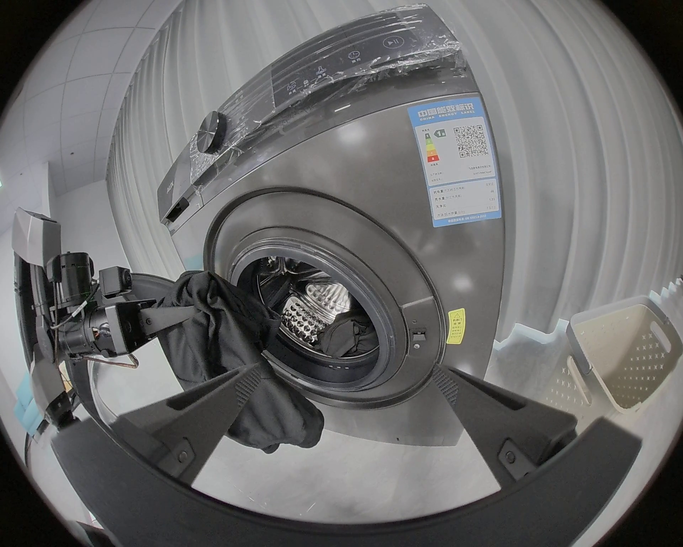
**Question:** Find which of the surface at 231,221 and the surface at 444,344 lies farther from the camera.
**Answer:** The farther one is the surface at 231,221.

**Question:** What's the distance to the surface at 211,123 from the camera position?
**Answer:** 16.6 cm or so.

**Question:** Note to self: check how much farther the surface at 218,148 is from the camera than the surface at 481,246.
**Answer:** Looks like 3.5 cm.

